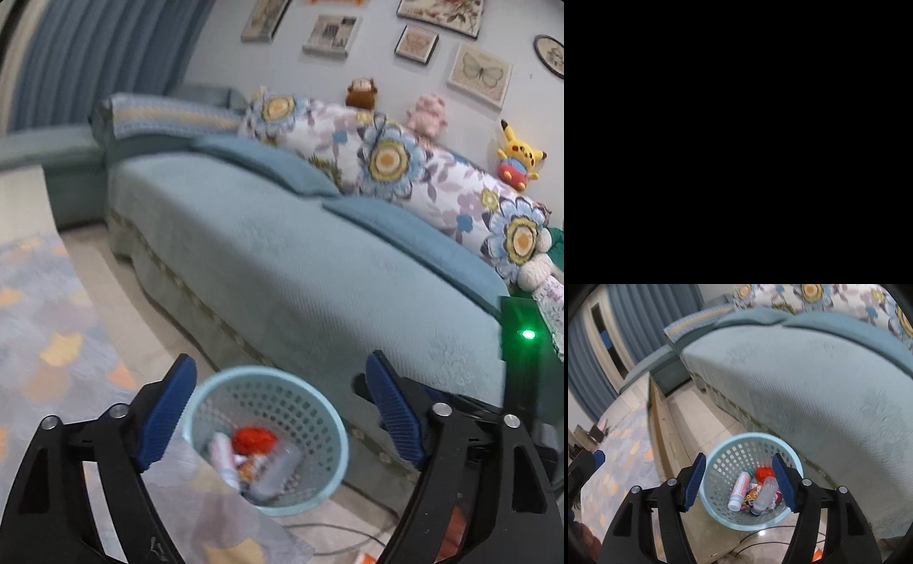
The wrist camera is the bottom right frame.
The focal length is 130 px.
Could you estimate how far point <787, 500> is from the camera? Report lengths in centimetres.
7.4 centimetres from the camera.

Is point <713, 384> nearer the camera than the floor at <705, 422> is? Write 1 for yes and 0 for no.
1

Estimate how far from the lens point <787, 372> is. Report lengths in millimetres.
The depth is 278 millimetres.

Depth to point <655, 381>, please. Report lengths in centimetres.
Maybe 105.8 centimetres.

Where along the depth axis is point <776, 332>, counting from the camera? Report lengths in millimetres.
About 433 millimetres from the camera.

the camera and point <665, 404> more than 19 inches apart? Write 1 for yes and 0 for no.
1

